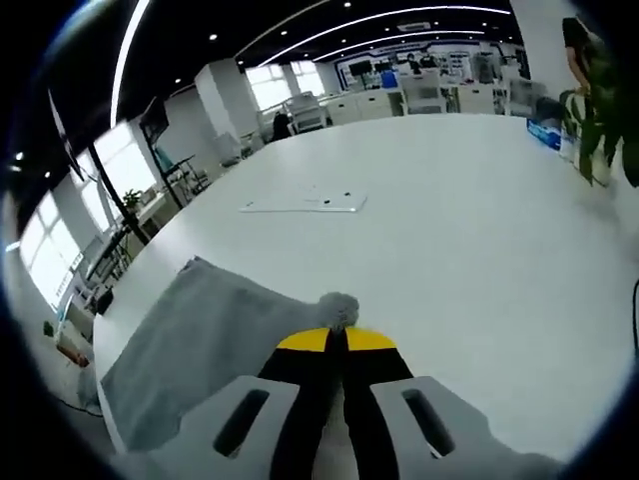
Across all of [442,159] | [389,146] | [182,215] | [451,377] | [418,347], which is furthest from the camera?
[182,215]

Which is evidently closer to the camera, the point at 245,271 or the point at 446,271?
the point at 446,271

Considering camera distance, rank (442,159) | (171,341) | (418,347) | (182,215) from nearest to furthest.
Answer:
(418,347)
(171,341)
(442,159)
(182,215)

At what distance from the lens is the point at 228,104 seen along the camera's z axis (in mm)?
3306

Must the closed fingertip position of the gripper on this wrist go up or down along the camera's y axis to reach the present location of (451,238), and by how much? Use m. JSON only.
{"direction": "up", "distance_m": 0.050}

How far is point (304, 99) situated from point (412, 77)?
1424 mm

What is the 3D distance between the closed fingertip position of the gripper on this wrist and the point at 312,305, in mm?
67

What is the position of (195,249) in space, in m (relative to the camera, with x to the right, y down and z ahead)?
(-0.274, 0.033, 0.365)

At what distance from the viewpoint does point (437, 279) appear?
0.165 m

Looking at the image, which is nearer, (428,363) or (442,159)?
(428,363)

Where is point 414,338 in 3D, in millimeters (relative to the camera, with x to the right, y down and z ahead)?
(63, 78, 134)

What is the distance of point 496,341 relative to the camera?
10.3cm

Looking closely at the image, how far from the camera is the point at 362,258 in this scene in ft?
0.705

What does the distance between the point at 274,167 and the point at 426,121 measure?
0.496 metres

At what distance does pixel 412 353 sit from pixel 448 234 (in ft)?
0.425

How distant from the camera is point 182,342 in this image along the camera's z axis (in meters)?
0.188

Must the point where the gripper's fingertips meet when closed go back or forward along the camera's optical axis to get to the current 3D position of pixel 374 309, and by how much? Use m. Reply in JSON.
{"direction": "forward", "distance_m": 0.038}

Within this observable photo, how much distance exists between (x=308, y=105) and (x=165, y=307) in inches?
111.33

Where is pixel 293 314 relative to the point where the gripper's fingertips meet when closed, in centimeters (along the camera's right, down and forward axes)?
(-4.6, 1.9, 5.4)

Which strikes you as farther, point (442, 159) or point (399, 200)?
point (442, 159)

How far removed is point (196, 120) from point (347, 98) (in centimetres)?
370.3

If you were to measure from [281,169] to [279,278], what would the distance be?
407mm

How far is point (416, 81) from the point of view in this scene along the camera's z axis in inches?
69.08

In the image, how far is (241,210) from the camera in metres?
0.425

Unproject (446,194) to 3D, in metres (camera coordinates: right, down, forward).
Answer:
(0.155, -0.051, 0.249)

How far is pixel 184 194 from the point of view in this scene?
190.5 centimetres

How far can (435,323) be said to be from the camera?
0.137 meters
